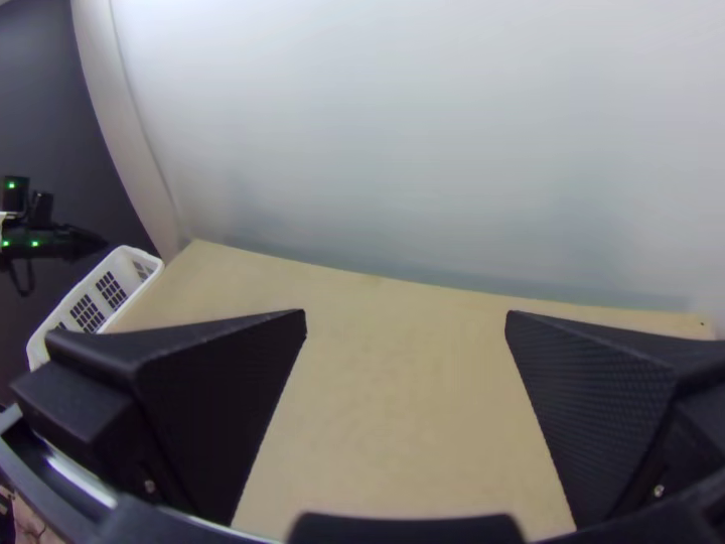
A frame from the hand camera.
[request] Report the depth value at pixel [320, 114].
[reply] 23.7 inches
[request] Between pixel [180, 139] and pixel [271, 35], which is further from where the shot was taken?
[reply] pixel [180, 139]
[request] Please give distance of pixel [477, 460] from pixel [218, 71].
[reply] 34.5 inches
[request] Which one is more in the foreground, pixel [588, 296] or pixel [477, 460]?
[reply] pixel [477, 460]
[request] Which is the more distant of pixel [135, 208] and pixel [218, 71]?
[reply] pixel [135, 208]
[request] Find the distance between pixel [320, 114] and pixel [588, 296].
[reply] 24.9 inches
